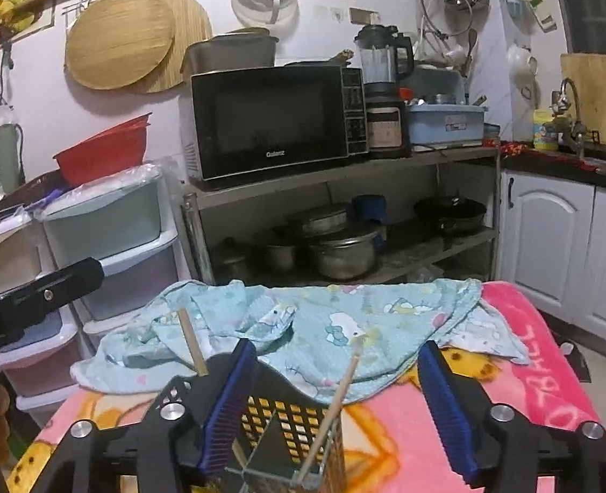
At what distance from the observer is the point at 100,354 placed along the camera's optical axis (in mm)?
513

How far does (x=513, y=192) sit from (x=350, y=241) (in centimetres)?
79.1

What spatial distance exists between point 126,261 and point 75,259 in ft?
0.513

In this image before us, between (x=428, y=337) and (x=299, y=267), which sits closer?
(x=428, y=337)

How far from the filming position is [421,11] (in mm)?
1235

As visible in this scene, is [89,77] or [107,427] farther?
[89,77]

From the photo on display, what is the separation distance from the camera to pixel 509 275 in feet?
4.184

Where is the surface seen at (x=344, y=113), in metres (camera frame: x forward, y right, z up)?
(0.833, 0.104, 0.357)

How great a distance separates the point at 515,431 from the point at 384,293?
56.4cm

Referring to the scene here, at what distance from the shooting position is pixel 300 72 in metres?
0.753

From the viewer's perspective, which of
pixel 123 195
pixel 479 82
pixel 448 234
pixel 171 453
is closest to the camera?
pixel 171 453

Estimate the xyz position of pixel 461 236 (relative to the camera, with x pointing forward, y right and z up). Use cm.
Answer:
(121.6, 63.1, 4.8)

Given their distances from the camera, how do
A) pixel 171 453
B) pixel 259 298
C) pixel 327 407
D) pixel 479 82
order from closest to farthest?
pixel 171 453 < pixel 327 407 < pixel 259 298 < pixel 479 82

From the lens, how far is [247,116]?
0.742 metres

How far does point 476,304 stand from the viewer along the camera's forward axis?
0.529 meters

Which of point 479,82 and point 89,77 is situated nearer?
point 89,77

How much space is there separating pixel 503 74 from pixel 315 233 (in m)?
1.249

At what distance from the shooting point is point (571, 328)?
1.008 metres

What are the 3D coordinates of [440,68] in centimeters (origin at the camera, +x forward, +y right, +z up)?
(114.4, 54.8, 75.1)

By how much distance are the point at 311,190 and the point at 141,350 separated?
920mm

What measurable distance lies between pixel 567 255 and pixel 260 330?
119.2 cm

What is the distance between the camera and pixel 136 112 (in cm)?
92.7

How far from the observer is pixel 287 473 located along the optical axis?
278mm
